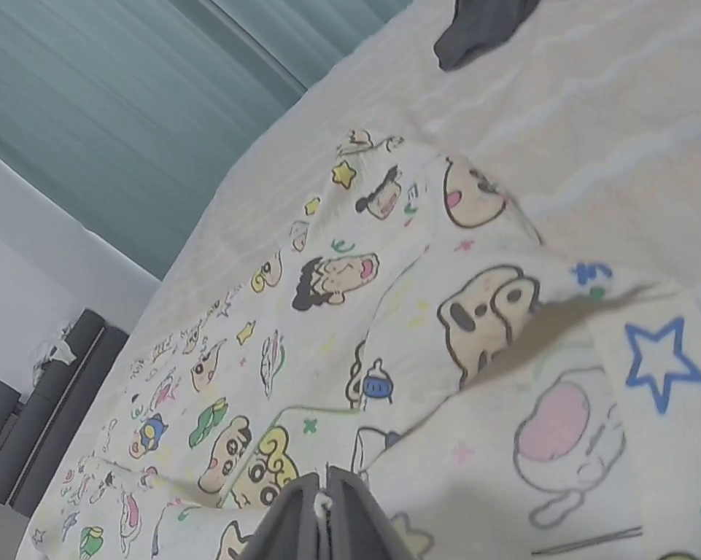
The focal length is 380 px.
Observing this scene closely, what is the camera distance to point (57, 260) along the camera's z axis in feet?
6.090

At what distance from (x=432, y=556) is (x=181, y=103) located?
1.846m

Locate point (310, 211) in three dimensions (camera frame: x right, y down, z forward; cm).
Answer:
(-3.6, -6.2, 33.9)

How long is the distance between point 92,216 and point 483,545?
8.365 ft

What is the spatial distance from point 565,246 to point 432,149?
0.406 ft

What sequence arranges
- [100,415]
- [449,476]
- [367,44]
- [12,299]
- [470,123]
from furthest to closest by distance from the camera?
[12,299]
[367,44]
[100,415]
[470,123]
[449,476]

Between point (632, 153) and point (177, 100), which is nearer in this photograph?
point (632, 153)

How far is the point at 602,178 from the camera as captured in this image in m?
0.148

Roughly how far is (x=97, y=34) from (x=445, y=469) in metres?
1.984

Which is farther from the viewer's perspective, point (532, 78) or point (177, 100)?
point (177, 100)

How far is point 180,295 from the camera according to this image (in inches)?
24.53

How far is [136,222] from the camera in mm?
2024

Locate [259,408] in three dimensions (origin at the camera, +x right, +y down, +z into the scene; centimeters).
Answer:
(-5.7, 8.3, 22.9)

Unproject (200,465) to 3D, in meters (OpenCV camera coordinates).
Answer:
(-0.098, 0.125, 0.224)

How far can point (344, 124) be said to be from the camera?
21.53 inches

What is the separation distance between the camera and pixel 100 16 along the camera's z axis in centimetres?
120.5

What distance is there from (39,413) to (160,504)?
2.057 meters

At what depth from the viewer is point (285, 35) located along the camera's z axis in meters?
1.295

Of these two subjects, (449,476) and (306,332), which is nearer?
(449,476)

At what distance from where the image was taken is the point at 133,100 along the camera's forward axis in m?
1.494

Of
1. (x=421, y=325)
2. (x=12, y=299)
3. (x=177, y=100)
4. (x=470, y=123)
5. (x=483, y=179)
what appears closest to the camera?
(x=421, y=325)

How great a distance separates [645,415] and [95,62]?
2058 millimetres

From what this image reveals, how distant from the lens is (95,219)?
2004 mm
